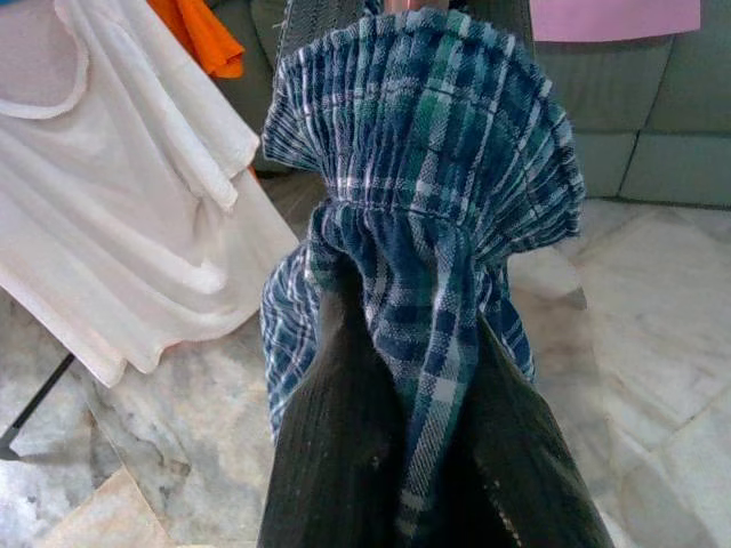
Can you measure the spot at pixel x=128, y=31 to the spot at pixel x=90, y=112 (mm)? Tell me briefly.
Approximately 122 mm.
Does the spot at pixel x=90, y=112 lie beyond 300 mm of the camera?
Yes
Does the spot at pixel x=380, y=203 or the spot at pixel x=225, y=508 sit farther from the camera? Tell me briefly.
The spot at pixel x=225, y=508.
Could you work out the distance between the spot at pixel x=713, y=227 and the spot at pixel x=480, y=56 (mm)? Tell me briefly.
1122 mm
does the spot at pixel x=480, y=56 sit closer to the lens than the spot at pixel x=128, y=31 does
Yes
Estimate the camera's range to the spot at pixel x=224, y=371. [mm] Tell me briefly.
Roughly 953 mm from the viewpoint.
